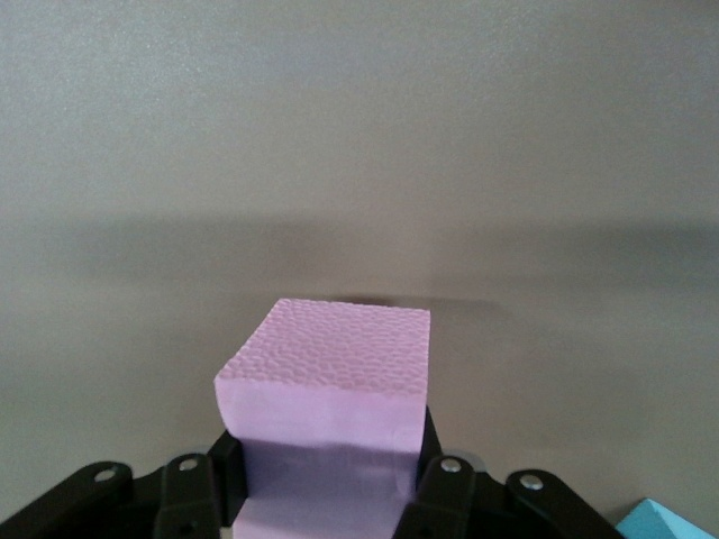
Distance of the pink block from the lens? Roughly is fine. Say it as you would aloud.
=> five inches
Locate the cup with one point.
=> not visible
Need depth of the point at (312, 120) from the camera. Roughly is fine. Say it as you would aloud.
=> seven inches
I'd like to know which is nearer the camera: the point at (540, 463) or the point at (500, 156).
=> the point at (500, 156)
